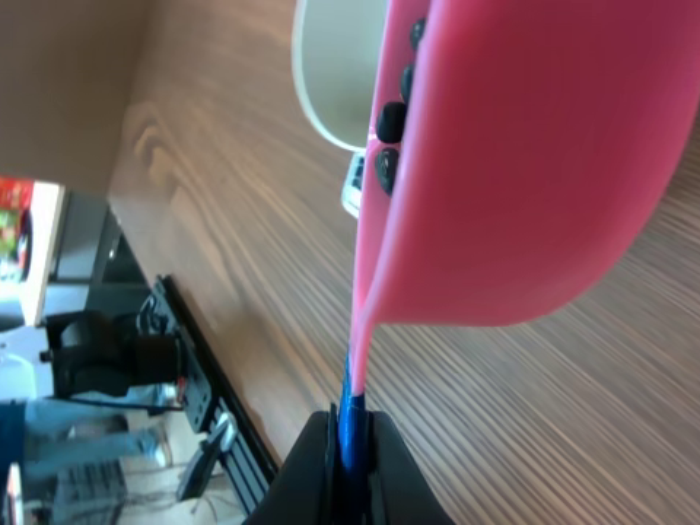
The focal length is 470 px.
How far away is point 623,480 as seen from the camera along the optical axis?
0.23 m

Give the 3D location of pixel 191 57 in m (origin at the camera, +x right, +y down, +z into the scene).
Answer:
(-0.226, -0.293, 0.674)

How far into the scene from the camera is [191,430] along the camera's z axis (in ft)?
1.77

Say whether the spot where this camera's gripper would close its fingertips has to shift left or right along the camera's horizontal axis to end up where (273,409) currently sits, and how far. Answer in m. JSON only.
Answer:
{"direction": "left", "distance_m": 0.076}

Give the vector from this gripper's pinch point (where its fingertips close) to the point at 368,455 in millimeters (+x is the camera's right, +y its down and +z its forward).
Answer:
(3, -3, -18)

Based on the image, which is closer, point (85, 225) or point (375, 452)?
point (375, 452)

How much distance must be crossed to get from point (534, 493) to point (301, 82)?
274 millimetres

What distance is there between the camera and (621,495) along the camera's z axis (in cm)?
23.3

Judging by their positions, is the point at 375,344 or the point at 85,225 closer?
the point at 375,344

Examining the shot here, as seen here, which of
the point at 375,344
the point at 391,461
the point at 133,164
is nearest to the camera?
the point at 391,461

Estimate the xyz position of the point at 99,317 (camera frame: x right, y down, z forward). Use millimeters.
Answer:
(-276, 60, 522)

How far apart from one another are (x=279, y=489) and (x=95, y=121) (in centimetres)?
99.0

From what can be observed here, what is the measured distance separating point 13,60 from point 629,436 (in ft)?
3.19

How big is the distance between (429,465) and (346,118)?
0.773 ft

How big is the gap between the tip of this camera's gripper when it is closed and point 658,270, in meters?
0.20

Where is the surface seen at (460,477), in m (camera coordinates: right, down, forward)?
(0.071, 0.139, 0.305)

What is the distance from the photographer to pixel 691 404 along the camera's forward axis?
0.21 m

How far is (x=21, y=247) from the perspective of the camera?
2.29 meters

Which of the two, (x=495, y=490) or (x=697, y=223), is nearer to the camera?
(x=697, y=223)

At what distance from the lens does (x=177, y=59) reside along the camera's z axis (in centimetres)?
71.8

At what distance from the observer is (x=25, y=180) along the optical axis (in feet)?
2.89

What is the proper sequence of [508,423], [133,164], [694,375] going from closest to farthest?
[694,375] < [508,423] < [133,164]

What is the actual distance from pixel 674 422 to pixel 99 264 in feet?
8.58

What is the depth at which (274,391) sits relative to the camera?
0.47 metres

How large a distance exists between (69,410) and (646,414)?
513mm

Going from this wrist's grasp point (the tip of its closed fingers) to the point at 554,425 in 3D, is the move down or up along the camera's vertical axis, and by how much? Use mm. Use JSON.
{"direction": "down", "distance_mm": 55}

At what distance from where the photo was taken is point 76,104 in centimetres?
85.3
